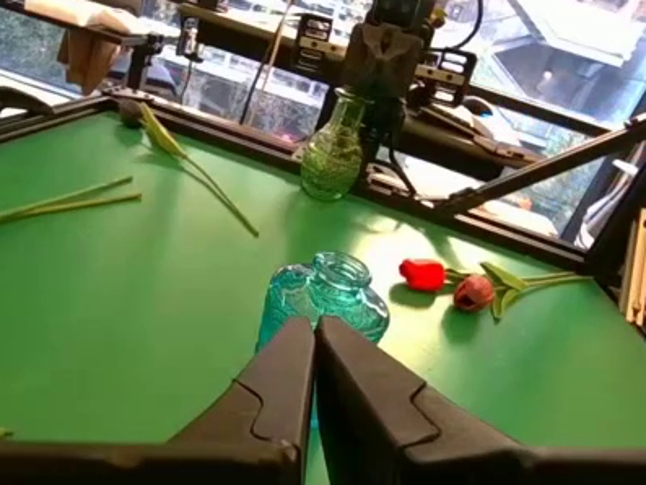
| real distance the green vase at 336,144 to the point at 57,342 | 45 cm |
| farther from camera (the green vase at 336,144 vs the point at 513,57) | the point at 513,57 |
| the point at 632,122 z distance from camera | 68 cm |
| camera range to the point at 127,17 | 192 cm |
